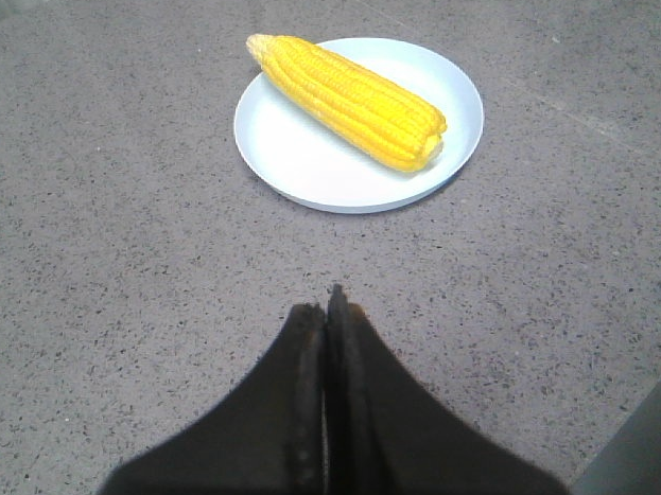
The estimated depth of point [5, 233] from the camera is 36.9 cm.
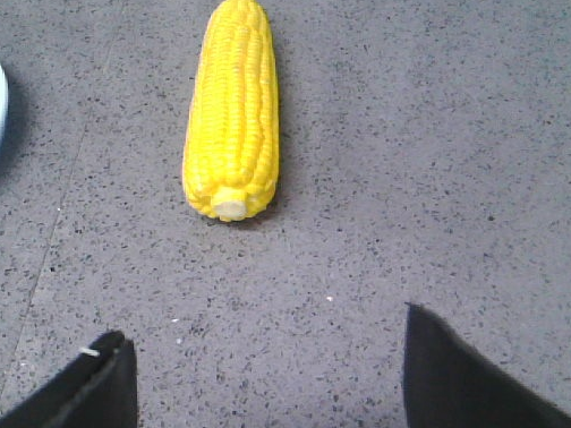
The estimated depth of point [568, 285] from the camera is 28.8 cm.
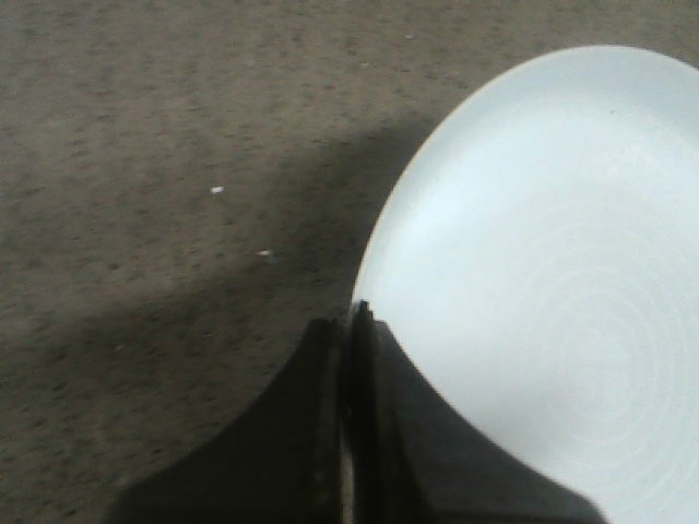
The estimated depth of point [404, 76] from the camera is 29.3 cm.
